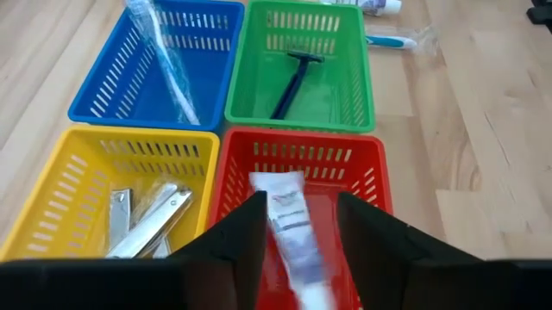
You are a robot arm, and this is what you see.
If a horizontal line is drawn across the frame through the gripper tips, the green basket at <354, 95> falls above it.
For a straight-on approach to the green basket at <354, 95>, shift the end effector 57 mm right and 23 mm up.
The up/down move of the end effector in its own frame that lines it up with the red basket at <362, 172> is 26 mm down.
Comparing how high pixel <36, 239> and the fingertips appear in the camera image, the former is lower.
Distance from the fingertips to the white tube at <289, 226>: 78 mm.
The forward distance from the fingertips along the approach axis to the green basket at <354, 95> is 156 mm.
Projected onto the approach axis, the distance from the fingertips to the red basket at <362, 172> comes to 97 mm.
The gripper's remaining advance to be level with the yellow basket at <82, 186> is 90 mm.
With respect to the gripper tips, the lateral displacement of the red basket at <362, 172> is 53 mm right.
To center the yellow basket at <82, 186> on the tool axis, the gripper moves 156 mm left and 35 mm down.
